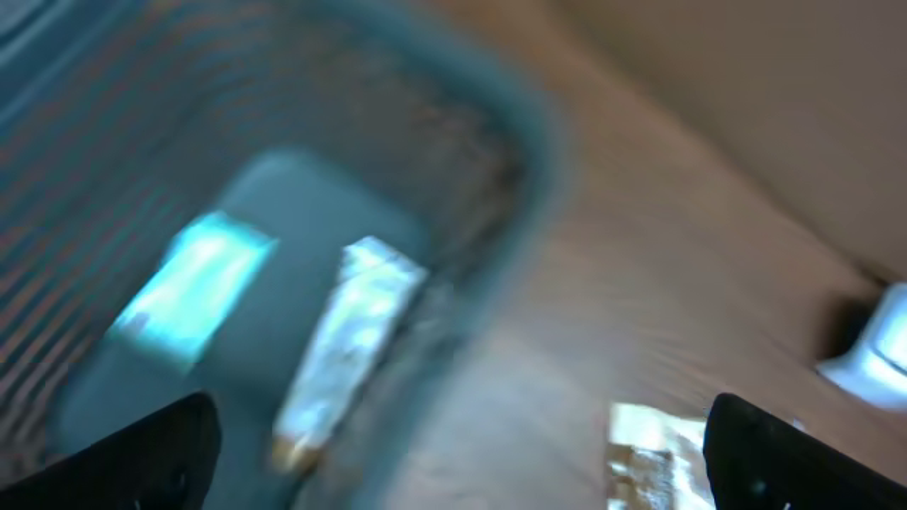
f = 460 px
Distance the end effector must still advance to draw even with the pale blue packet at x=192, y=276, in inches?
Roughly 12.6 in.

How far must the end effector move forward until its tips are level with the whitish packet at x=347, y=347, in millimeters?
About 297 mm along the axis.

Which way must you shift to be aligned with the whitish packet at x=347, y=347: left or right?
Pretty sure it's left.

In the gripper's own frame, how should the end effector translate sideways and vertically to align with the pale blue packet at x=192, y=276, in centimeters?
Shift 25.7 cm to the left and 14.2 cm down.

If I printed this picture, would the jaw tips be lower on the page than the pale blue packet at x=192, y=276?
Yes.

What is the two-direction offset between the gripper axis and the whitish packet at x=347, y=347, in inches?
The in-plane displacement from the gripper axis to the whitish packet at x=347, y=347 amounts to 4.2 in to the left and 8.2 in down.

